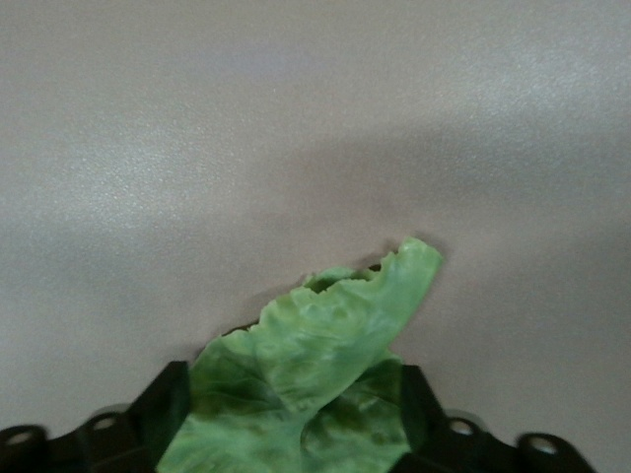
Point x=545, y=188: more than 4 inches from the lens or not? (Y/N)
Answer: Y.
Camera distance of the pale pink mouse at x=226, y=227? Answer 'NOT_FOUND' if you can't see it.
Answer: NOT_FOUND
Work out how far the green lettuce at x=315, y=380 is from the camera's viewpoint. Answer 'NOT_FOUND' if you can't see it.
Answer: Approx. 5.2 inches.
